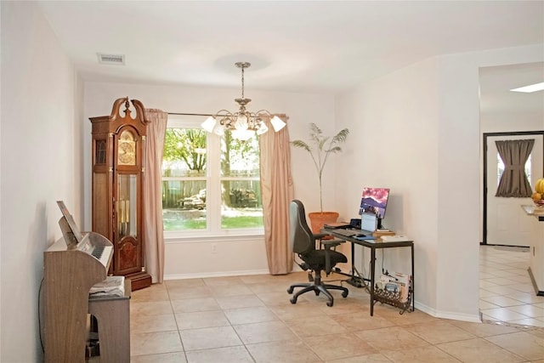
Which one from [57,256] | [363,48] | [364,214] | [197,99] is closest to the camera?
[57,256]

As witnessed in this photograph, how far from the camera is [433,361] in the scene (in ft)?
10.6

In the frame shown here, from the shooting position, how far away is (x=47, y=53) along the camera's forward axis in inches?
131

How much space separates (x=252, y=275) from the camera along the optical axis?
6.04 metres

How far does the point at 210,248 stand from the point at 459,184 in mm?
3247

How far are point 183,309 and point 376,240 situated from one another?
81.9 inches

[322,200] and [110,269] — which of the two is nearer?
[110,269]

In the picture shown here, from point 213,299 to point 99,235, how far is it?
160 centimetres

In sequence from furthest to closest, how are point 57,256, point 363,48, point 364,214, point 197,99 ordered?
point 197,99 → point 364,214 → point 363,48 → point 57,256

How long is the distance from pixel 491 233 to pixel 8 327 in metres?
8.27

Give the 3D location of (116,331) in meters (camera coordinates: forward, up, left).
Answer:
(2.90, -0.98, 1.02)

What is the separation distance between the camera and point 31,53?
286 cm

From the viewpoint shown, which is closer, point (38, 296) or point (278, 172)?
point (38, 296)

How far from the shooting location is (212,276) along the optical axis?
5922mm

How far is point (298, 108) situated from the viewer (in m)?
6.29

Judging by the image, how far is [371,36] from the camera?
371 cm

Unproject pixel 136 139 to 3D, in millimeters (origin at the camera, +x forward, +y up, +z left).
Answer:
(5262, 494, 1607)

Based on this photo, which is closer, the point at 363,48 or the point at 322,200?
the point at 363,48

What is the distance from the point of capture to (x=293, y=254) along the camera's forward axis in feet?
20.1

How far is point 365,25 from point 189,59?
1.84m

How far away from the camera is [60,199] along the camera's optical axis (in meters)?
3.83

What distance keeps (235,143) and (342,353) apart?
11.5ft

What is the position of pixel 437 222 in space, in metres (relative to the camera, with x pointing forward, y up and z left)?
(4.26, -0.39, -1.59)
